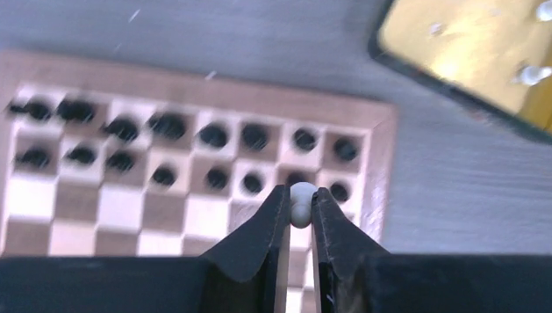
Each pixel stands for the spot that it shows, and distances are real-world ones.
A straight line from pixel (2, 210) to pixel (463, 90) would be 33.0 centimetres long.
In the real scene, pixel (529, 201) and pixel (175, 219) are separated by 28.7 centimetres, point to point.
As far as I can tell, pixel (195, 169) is 27.7 centimetres from the camera.
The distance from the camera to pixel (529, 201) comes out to 30.4 centimetres.
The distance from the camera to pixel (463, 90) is 24.7 centimetres.
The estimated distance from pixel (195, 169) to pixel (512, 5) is 28.2 centimetres.
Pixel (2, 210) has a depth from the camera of 28.0 centimetres.
